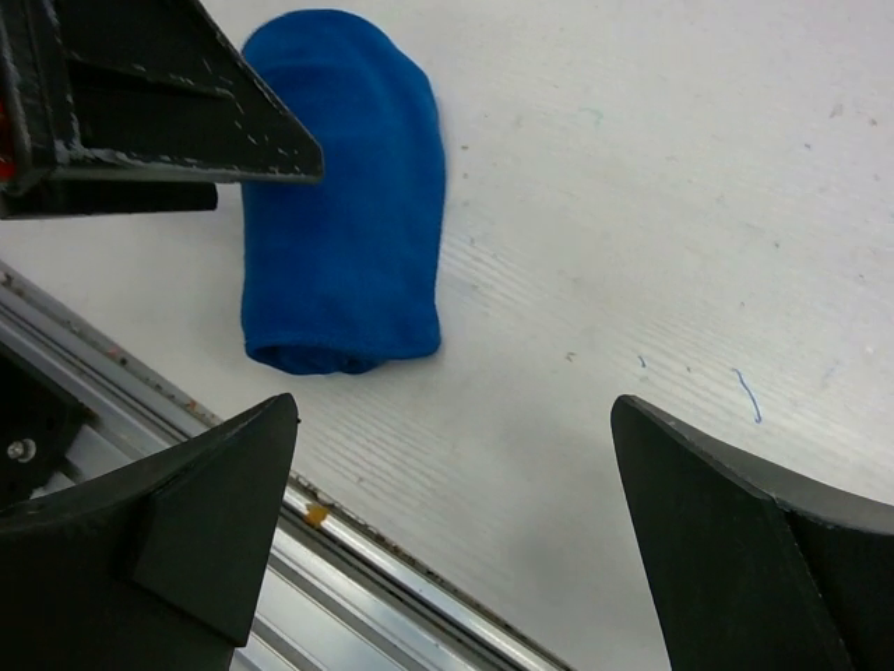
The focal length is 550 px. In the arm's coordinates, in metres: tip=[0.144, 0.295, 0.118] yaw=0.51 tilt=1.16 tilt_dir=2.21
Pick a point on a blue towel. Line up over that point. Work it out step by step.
Blue towel: at (342, 248)
Spot straight below the gripper: (522, 443)
Gap right in the picture ≈ -0.061 m
Gap up in the picture ≈ 0.077 m
Picture right, in the arm's axes = (cos(yaw), sin(yaw)) = (cos(0.51), sin(0.51)) = (0.873, 0.488)
Picture up, in the arm's axes = (-sin(yaw), cos(yaw)) = (-0.488, 0.873)
Move = gap right * picture right + gap up * picture up = -0.061 * (0.873, 0.488) + 0.077 * (-0.488, 0.873) = (-0.091, 0.037) m
Goal = tip + move = (0.144, 0.295) + (-0.091, 0.037) = (0.053, 0.332) m
Distance to move = sqrt((-0.091)^2 + 0.037^2) = 0.098 m
Already lined up (within 0.02 m)? 0.098 >= 0.02, so no
